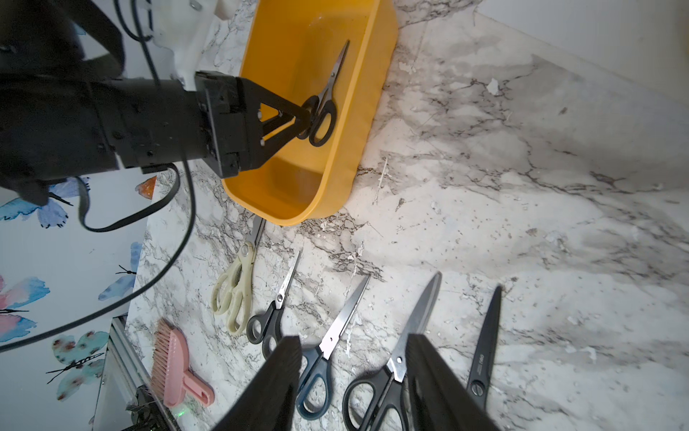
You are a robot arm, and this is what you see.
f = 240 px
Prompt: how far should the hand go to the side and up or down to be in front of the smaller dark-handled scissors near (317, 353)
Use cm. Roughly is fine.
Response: 3 centimetres left, 16 centimetres down

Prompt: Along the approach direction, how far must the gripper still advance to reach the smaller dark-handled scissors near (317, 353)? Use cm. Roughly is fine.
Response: 11 centimetres

